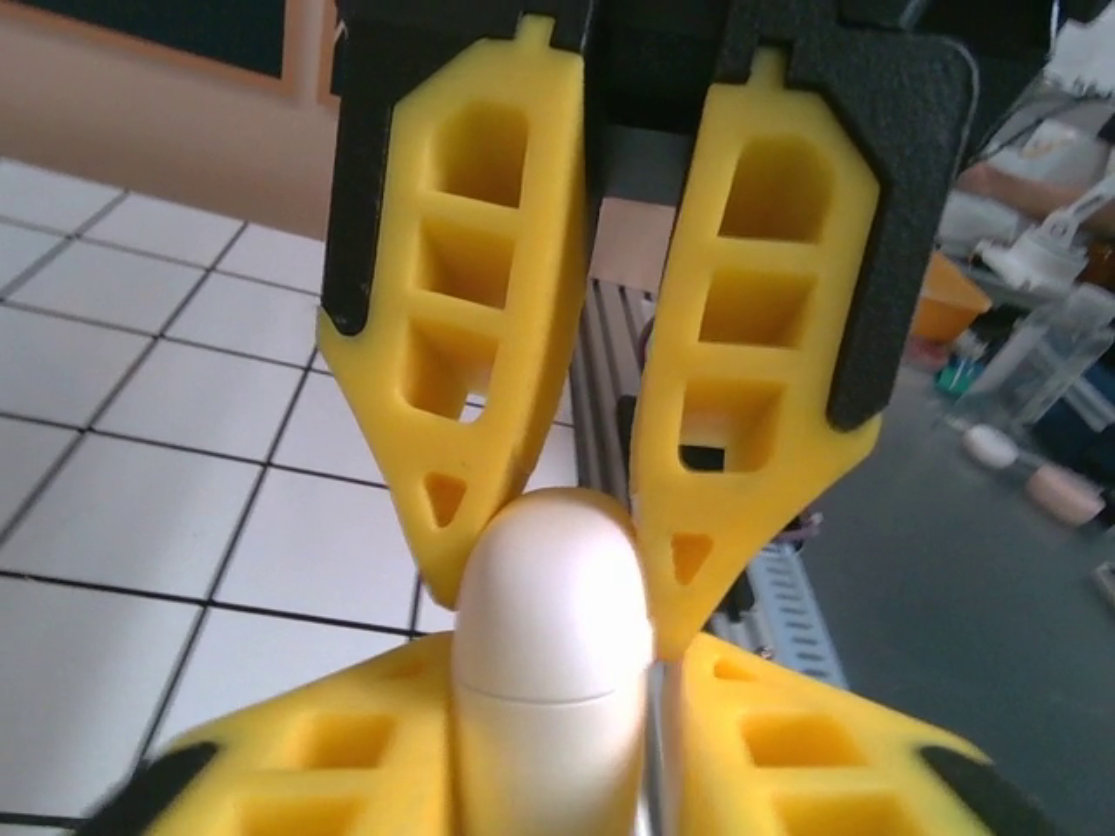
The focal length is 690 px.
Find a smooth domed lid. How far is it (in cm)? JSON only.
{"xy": [551, 605], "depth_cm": 6.6}
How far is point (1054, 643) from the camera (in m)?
0.501
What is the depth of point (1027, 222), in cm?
122.1
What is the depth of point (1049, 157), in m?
1.216
